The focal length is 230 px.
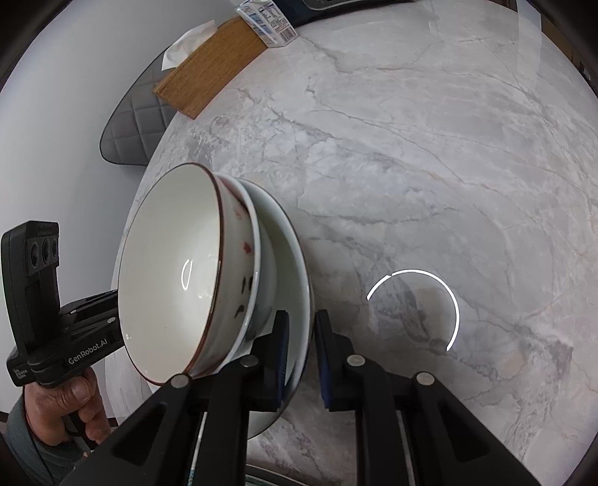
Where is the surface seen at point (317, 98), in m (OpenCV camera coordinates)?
(0.017, -0.157, 0.184)

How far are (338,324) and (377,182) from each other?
0.310 feet

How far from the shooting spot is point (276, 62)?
24.4cm

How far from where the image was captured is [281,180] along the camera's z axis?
0.585 feet

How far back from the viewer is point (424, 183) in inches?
4.92

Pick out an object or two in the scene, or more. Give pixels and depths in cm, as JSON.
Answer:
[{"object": "glossy marble worktop", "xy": [411, 150], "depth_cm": 13.2}]

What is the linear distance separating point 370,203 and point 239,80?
1.046ft

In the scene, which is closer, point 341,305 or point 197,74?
point 341,305

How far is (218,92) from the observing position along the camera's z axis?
296mm

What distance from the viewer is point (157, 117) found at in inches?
20.38

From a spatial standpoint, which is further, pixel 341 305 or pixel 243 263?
pixel 341 305

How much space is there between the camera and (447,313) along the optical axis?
10.5 centimetres

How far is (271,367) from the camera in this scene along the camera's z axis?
7.6 centimetres

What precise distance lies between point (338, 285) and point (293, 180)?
90 millimetres

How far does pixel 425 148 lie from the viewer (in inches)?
5.04

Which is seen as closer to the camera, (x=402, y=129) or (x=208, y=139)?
(x=402, y=129)

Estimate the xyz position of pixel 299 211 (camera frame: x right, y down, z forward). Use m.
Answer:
(-0.001, -0.034, 0.163)

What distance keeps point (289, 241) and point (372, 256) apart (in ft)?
0.187
